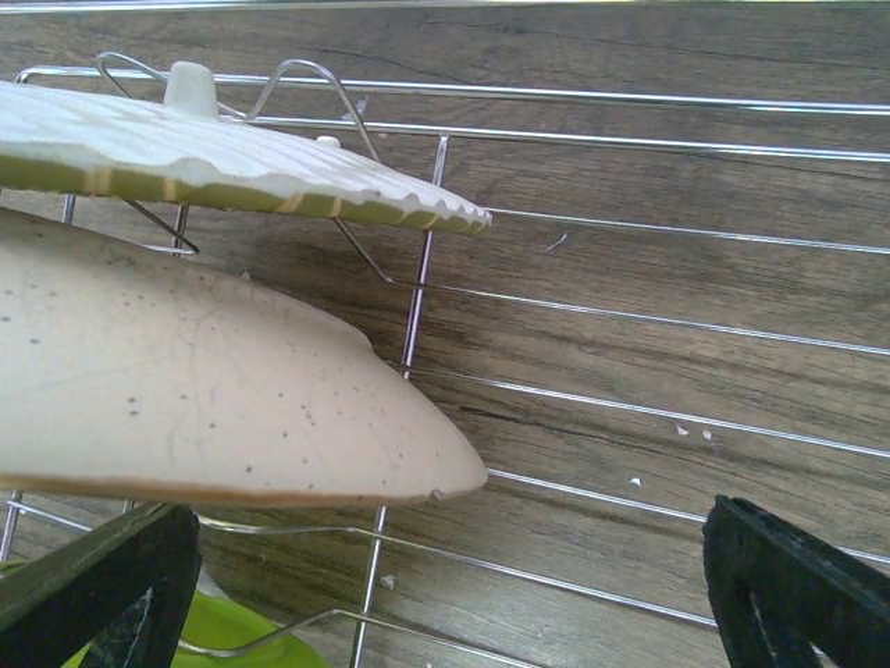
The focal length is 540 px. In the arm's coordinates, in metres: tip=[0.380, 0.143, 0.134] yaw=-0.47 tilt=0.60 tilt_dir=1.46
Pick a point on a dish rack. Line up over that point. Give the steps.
Dish rack: pixel (285, 80)
Going straight down, the gripper lands at: (521, 458)
Offset right in the image ≈ -0.104 m
Offset up in the image ≈ 0.168 m
Image right, in the arm's axes = (cos(yaw), sin(yaw)) = (cos(-0.47), sin(-0.47)) = (0.892, -0.453)
Image up, in the arm's axes = (-sin(yaw), cos(yaw)) = (0.453, 0.892)
Move = offset right · image right + offset up · image up = -0.104 · (0.892, -0.453) + 0.168 · (0.453, 0.892) = (-0.017, 0.197) m
New position = tip + move = (0.380, 0.143) + (-0.017, 0.197) = (0.363, 0.340) m
Distance to move = √((-0.017)² + 0.197²) = 0.198 m
Lined up to begin with (within 0.02 m)? 0.198 ≥ 0.02, so no
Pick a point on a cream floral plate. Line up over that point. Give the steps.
Cream floral plate: pixel (73, 142)
Going straight down, the gripper lands at: (521, 458)
Offset right in the image ≈ -0.032 m
Offset up in the image ≈ 0.051 m
Image right, in the arm's axes = (cos(yaw), sin(yaw)) = (cos(-0.47), sin(-0.47)) = (0.892, -0.453)
Image up, in the arm's axes = (-sin(yaw), cos(yaw)) = (0.453, 0.892)
Move = offset right · image right + offset up · image up = -0.032 · (0.892, -0.453) + 0.051 · (0.453, 0.892) = (-0.005, 0.060) m
New position = tip + move = (0.380, 0.143) + (-0.005, 0.060) = (0.375, 0.203) m
Distance to move = √((-0.005)² + 0.060²) = 0.060 m
Lined up to begin with (within 0.02 m)? 0.060 ≥ 0.02, so no
